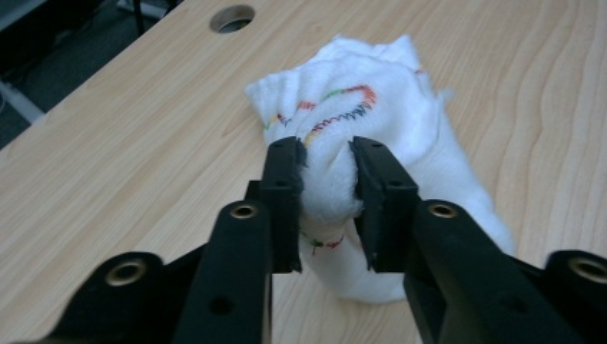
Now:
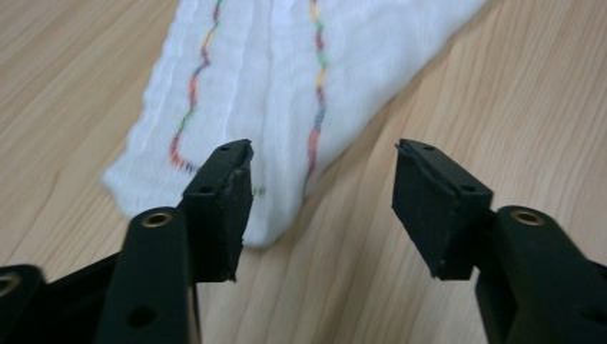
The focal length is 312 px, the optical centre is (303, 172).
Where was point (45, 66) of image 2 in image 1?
[111, 247]
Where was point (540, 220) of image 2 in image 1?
on the gripper
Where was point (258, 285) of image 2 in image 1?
out of view
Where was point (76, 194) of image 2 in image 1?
out of view
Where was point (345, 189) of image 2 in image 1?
out of view
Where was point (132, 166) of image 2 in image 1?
out of view
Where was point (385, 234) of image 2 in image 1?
out of view
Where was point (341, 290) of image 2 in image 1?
out of view
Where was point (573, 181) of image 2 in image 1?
out of view
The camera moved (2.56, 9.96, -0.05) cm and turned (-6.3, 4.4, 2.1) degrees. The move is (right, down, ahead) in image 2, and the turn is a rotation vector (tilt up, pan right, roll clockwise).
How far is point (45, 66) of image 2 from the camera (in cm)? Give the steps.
In image 1: (111, 247)
Lens distortion: small
Corrected for the turn = (111, 247) rotated by (6.3, -4.4, -2.1) degrees = (83, 222)
Disparity in y = 222 - 66 = 156 px
Pixels from centre = 222 - 172 = 50 px
Depth = (focal length × move down - pixels from centre × move ahead) / disparity = (312 × 9.96 - 50 × (-0.05)) / 156 = (3107.52 - (-2.5)) / 156 = 3110.02 / 156 = 19.9 cm
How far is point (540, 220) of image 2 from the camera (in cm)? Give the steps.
In image 1: it moves with the camera, so can't triangulate
Depth by eye ≈ 6.9 cm
